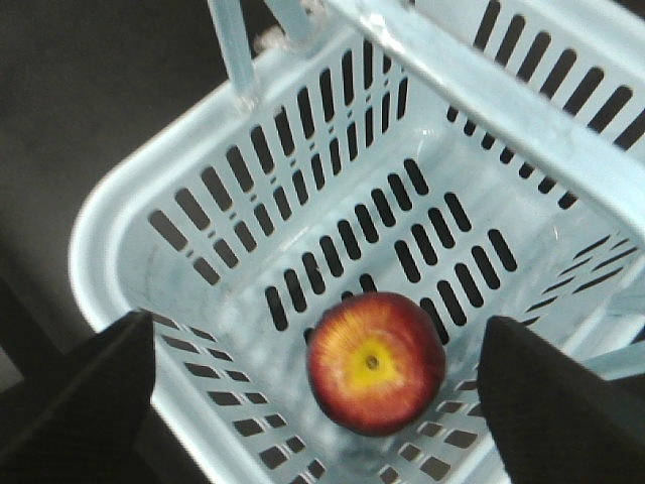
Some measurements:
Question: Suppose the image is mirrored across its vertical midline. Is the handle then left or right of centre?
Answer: Left.

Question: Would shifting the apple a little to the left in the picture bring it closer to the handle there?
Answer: No.

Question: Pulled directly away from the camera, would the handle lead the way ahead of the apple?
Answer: No.

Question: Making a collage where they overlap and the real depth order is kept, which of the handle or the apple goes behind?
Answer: The apple.

